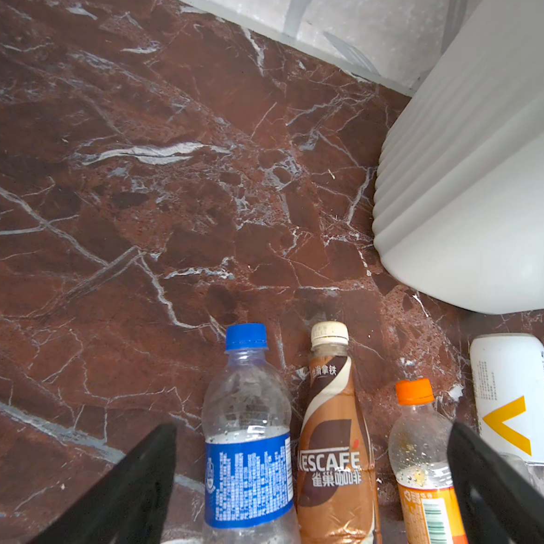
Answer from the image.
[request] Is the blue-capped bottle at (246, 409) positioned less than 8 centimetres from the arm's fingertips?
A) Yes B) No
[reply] B
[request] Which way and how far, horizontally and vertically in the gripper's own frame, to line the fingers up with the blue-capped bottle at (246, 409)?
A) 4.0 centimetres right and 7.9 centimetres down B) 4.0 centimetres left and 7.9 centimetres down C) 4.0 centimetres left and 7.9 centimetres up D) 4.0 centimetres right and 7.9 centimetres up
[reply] B
